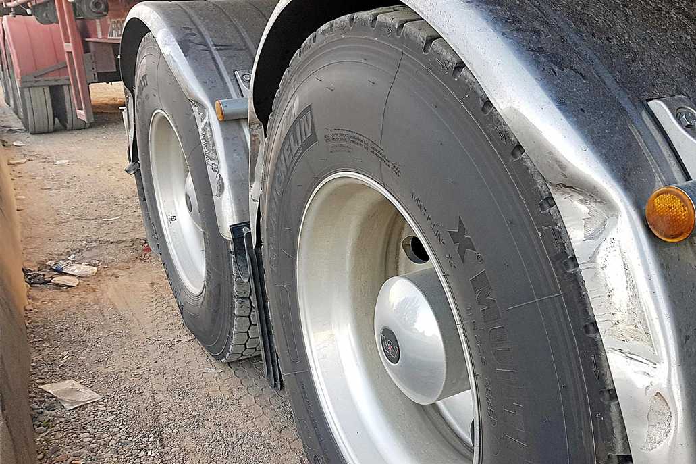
**how far apart the surface at <587, 86> and the surface at <146, 380>**
1.89 m

**What's the camera's distance to the wheel rim @ <177, 203>?**
3.48 m

**Which is at less depth: the surface at <587, 86> or the surface at <146, 380>?**
the surface at <587, 86>

**how far away is the surface at <311, 181> from the camera in this shot**
2.19 m

